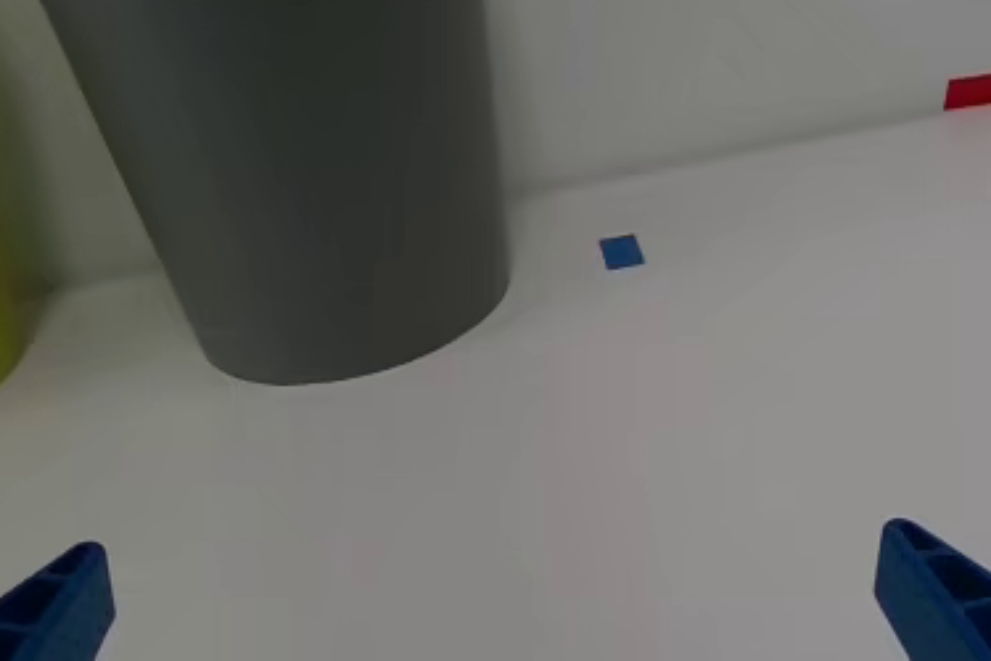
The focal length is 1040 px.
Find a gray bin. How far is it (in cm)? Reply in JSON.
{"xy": [294, 67], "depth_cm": 38.7}
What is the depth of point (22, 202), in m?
0.597
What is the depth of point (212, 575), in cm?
34.6
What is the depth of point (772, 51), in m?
0.599
